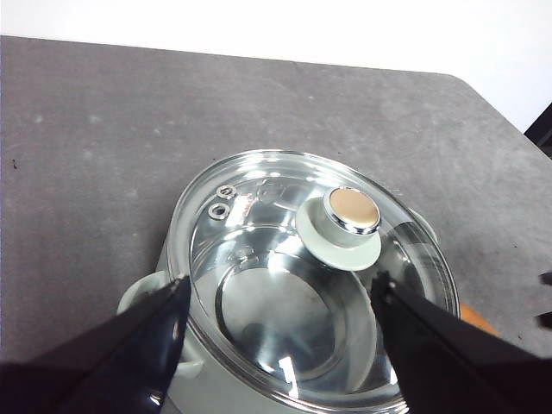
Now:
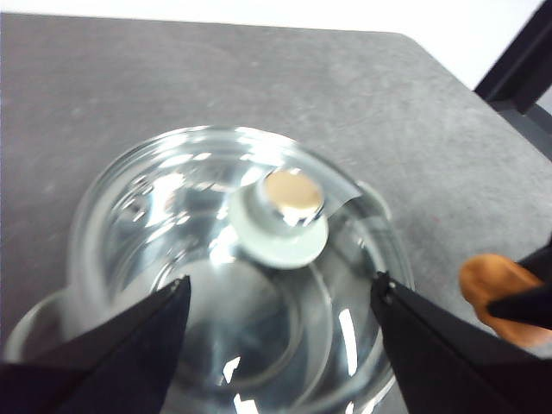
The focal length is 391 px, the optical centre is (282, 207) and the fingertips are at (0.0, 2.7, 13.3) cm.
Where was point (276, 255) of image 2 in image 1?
[335, 261]
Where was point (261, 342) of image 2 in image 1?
[310, 345]
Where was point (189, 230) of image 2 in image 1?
[253, 238]
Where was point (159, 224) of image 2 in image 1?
[231, 230]
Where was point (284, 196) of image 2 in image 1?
[346, 210]
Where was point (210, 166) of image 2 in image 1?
[278, 184]
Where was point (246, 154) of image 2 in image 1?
[311, 176]
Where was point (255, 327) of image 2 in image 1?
[305, 330]
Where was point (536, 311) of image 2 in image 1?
out of view
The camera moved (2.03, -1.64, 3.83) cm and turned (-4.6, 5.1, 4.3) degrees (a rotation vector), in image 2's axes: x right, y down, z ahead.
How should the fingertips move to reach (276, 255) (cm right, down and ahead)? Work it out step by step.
Same point in image 1: (335, 261)
Lens distortion: small
With the camera's turn undone = (335, 261) rotated by (4.6, -5.1, -4.3) degrees = (302, 226)
Parallax in y = 226 − 255 = -29 px
Pixels from centre = 226 − 207 = 19 px
Depth = (focal length × move down − pixels from centre × move ahead) / parallax = (391 × (-1.64) − 19 × 3.83) / (-29) = (-641.24 − 72.77) / (-29) = -714.01 / (-29) = 24.6 cm
Right of the camera = (x − centre x) × depth / focal length = (276 − 282) × 24.6 / 391 = -0.4 cm
Down from the camera = (y − centre y) × depth / focal length = (255 − 207) × 24.6 / 391 = 3.0 cm
From the fingertips = (right, down, depth) − fingertips = (-0.4, 3.0, 24.6) − (0.0, 2.7, 13.3) = (-0.4, 0.3, 11.3) cm
Between the fingers? no
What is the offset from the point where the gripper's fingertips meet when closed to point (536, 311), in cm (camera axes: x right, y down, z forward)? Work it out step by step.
Same point in image 1: out of view, so can't triangulate
Depth by eye ≈ 22.1 cm
Right of the camera = (x − centre x) × depth / focal length = (536 − 282) × 22.1 / 391 = 14.4 cm
Down from the camera = (y − centre y) × depth / focal length = (311 − 207) × 22.1 / 391 = 5.9 cm
From the fingertips = (right, down, depth) − fingertips = (14.4, 5.9, 22.1) − (0.0, 2.7, 13.3) = (14.4, 3.2, 8.8) cm
Between the fingers? no
